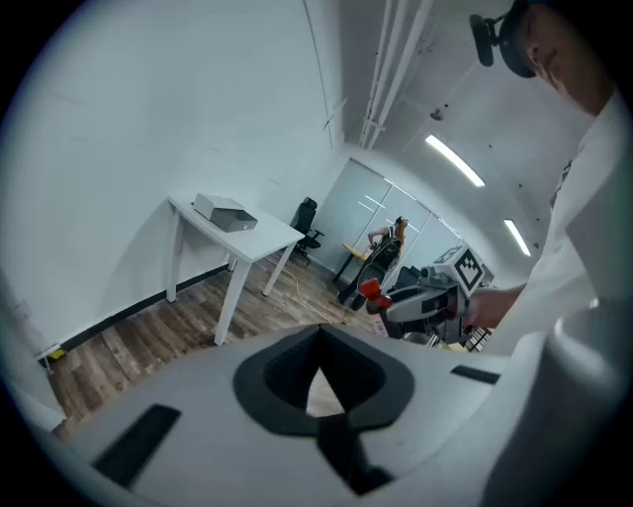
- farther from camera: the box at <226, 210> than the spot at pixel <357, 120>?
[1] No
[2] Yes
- 1
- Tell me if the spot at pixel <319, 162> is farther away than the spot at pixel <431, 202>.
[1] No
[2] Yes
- 1
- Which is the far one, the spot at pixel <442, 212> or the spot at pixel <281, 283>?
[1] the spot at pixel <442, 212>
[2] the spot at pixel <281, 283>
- 1
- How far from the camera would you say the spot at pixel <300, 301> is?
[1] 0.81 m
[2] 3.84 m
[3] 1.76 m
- 3
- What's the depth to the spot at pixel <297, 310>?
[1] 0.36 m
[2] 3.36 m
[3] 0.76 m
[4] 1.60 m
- 4
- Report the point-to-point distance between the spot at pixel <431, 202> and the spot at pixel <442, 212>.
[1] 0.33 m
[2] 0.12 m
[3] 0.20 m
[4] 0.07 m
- 1
